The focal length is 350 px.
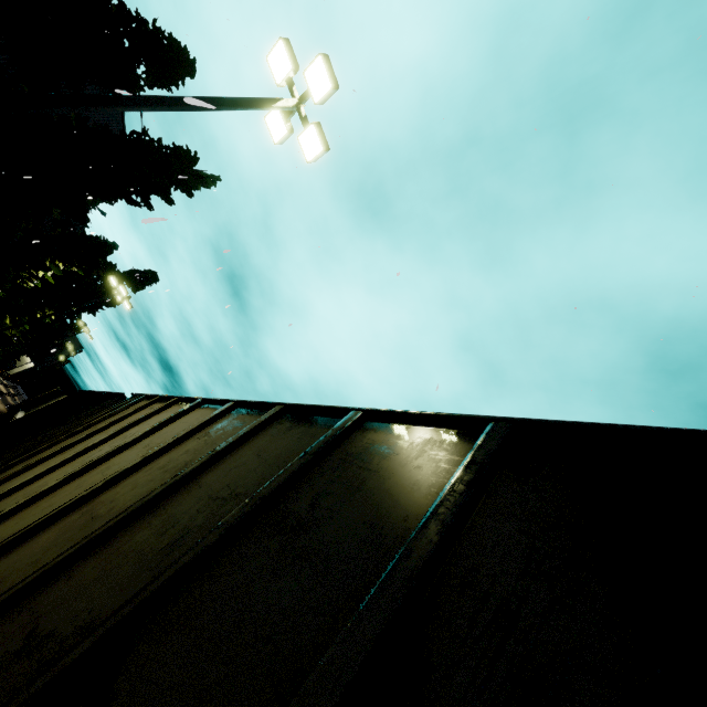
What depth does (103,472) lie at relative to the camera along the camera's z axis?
406cm

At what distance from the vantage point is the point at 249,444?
3.19 meters

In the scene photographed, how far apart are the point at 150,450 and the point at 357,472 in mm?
3167

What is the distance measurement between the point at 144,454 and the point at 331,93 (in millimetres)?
8052

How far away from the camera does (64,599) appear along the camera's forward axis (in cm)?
207

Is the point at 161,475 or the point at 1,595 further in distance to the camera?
the point at 161,475

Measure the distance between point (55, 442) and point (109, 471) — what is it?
4.00 meters

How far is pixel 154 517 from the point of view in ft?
8.50

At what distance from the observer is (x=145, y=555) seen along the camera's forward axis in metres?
2.18

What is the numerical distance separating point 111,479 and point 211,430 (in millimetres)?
1014

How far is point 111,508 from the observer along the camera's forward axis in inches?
119

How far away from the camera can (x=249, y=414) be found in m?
3.99

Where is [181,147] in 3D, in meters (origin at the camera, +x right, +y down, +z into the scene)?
(-9.02, -10.82, 18.56)

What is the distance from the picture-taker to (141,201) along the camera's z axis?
1850 centimetres

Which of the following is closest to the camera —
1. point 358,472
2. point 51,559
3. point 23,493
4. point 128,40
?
point 358,472

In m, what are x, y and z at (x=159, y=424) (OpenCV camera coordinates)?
(-2.66, 0.98, 4.85)

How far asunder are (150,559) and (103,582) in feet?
0.94

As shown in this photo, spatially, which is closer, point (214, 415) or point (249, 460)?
point (249, 460)

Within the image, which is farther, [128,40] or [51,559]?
[128,40]

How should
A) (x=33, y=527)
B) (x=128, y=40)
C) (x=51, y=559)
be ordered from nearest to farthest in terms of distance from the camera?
(x=51, y=559)
(x=33, y=527)
(x=128, y=40)

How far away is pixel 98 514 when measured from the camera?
3.02 meters

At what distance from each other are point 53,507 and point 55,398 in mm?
30535

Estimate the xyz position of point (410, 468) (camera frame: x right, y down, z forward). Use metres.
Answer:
(0.32, 0.65, 1.98)
